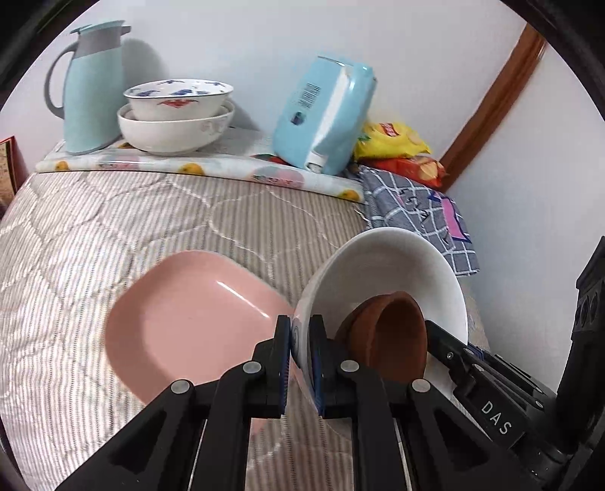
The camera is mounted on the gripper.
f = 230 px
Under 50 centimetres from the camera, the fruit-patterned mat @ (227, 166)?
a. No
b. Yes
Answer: b
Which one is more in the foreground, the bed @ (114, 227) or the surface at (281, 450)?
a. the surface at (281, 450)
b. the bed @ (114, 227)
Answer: a
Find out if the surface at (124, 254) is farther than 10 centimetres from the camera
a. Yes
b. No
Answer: a
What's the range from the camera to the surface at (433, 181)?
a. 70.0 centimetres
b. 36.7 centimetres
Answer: b
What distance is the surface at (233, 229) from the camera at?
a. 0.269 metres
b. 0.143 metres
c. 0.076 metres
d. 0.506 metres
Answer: a
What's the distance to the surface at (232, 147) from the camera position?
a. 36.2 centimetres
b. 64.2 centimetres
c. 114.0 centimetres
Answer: a
